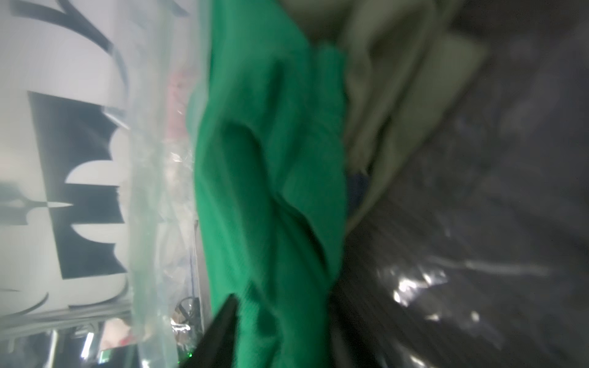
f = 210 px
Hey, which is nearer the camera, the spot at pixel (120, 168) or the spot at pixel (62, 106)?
The nearer one is the spot at pixel (62, 106).
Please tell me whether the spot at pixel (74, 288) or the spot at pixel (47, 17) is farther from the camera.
The spot at pixel (74, 288) is more distant.
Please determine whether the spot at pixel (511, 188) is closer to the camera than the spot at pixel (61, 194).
Yes
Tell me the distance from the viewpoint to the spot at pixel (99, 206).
44.2 centimeters from the camera.
